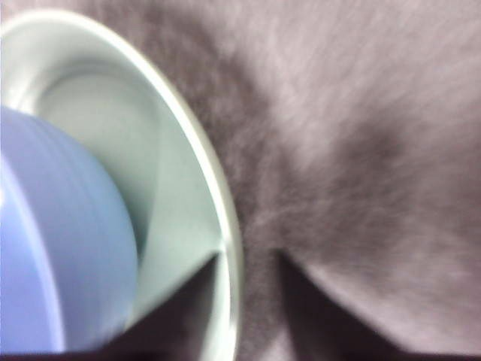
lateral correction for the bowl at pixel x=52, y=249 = Left
